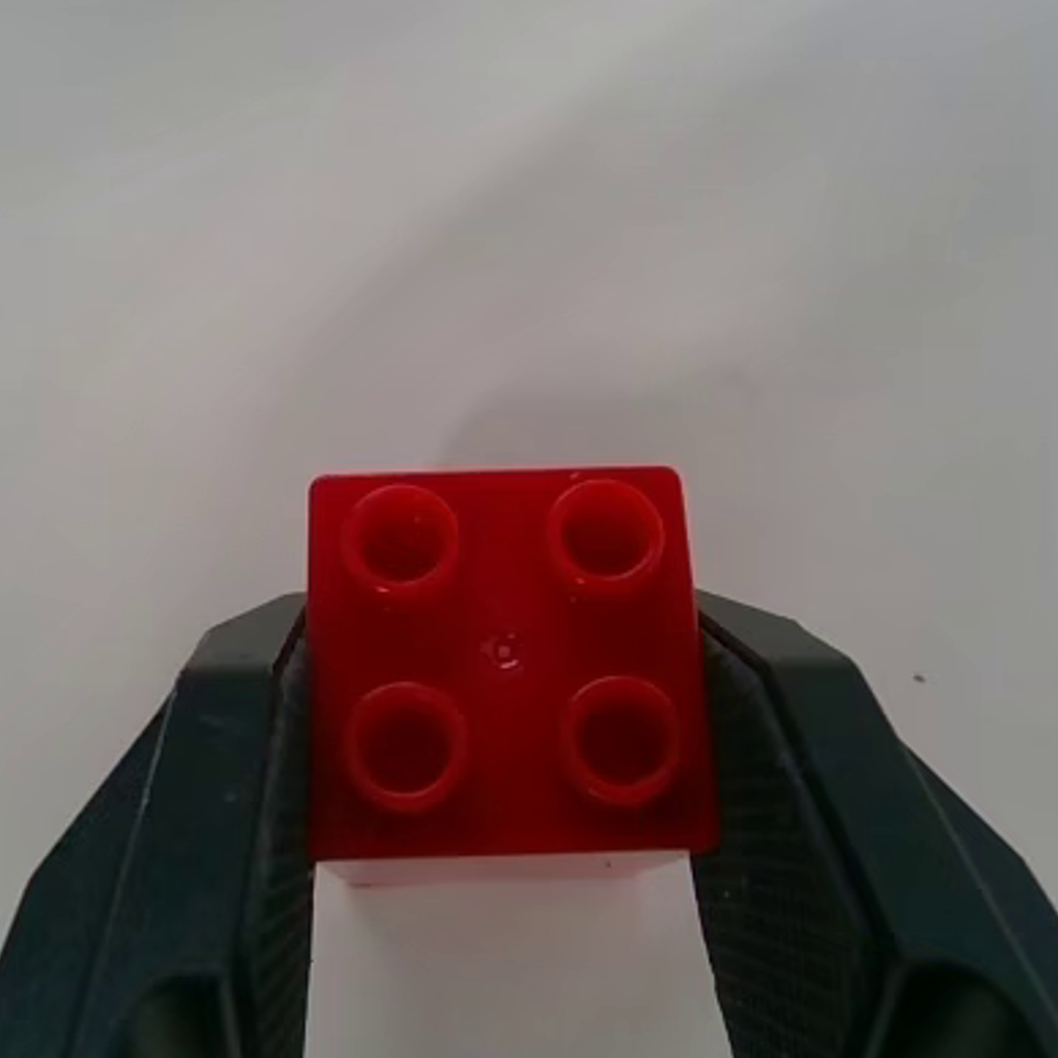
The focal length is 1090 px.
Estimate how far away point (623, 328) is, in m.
0.136
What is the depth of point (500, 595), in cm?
8.5
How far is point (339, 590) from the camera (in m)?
0.086
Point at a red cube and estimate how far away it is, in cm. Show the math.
Location: (508, 661)
Endpoints: (310, 670), (700, 660)
Size in the image = √((700 - 310)² + (670 - 660)²) = 390 px
Real size ≈ 3.0 cm
Depth = focal length · real size / size in the image = 1090 · 3.0 / 390 = 8.4 cm
